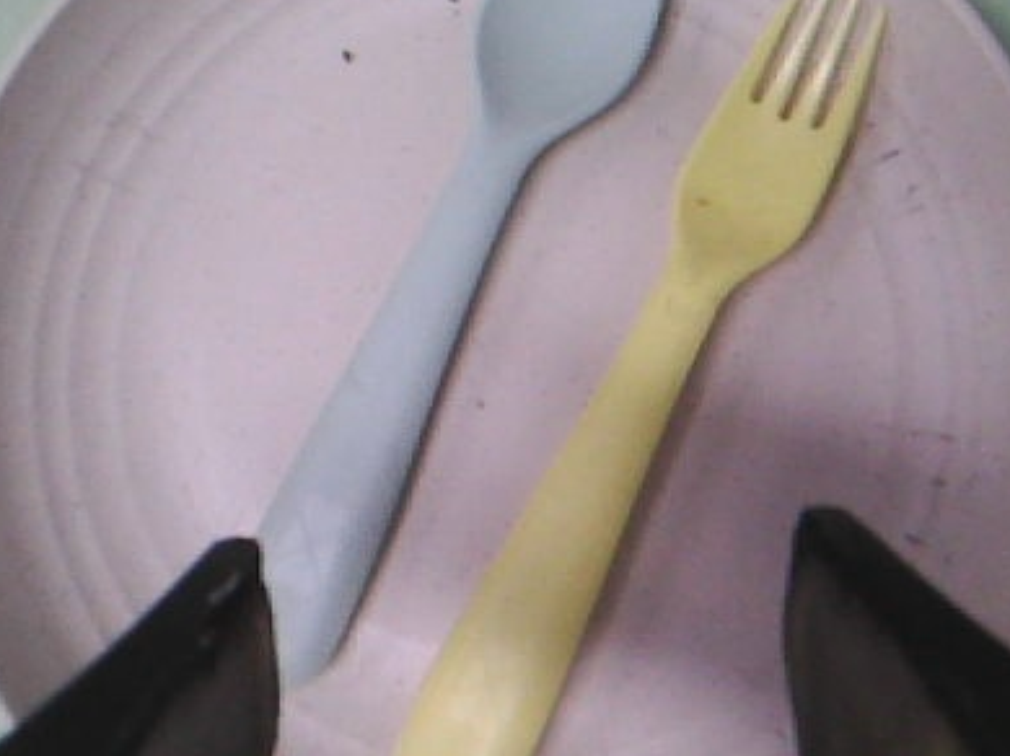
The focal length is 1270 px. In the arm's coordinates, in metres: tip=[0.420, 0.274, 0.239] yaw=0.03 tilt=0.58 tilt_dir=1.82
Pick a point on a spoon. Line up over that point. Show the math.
Spoon: pixel (449, 275)
Going straight down, the gripper lands at: (636, 580)
Gap right in the image ≈ -0.030 m
Gap up in the image ≈ 0.054 m
Image right, in the arm's axes = (cos(yaw), sin(yaw)) = (cos(0.03), sin(0.03)) = (1.000, 0.030)
Image up, in the arm's axes = (-sin(yaw), cos(yaw)) = (-0.030, 1.000)
Move = gap right · image right + gap up · image up = -0.030 · (1.000, 0.030) + 0.054 · (-0.030, 1.000) = (-0.032, 0.053) m
New position = tip + move = (0.420, 0.274) + (-0.032, 0.053) = (0.388, 0.327) m
Distance to move = √((-0.032)² + 0.053²) = 0.062 m
Lined up before moving (within 0.02 m)? 0.062 ≥ 0.02, so no
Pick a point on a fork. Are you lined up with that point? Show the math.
Fork: pixel (628, 459)
Going straight down, the gripper lands at: (636, 580)
Gap right in the image ≈ 0.000 m
Gap up in the image ≈ 0.021 m
Image right, in the arm's axes = (cos(yaw), sin(yaw)) = (cos(0.03), sin(0.03)) = (1.000, 0.030)
Image up, in the arm's axes = (-sin(yaw), cos(yaw)) = (-0.030, 1.000)
Move = gap right · image right + gap up · image up = 0.000 · (1.000, 0.030) + 0.021 · (-0.030, 1.000) = (-0.001, 0.021) m
New position = tip + move = (0.420, 0.274) + (-0.001, 0.021) = (0.419, 0.295) m
Distance to move = √((-0.001)² + 0.021²) = 0.021 m
Lined up (within 0.02 m)? 0.021 ≥ 0.02, so no
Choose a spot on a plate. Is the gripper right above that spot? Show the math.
Plate: pixel (112, 330)
Going straight down, the gripper lands at: (636, 580)
Gap right in the image ≈ -0.094 m
Gap up in the image ≈ 0.047 m
Image right, in the arm's axes = (cos(yaw), sin(yaw)) = (cos(0.03), sin(0.03)) = (1.000, 0.030)
Image up, in the arm's axes = (-sin(yaw), cos(yaw)) = (-0.030, 1.000)
Move = gap right · image right + gap up · image up = -0.094 · (1.000, 0.030) + 0.047 · (-0.030, 1.000) = (-0.095, 0.044) m
New position = tip + move = (0.420, 0.274) + (-0.095, 0.044) = (0.325, 0.318) m
Distance to move = √((-0.095)² + 0.044²) = 0.105 m
Lined up (within 0.02 m)? 0.105 ≥ 0.02, so no
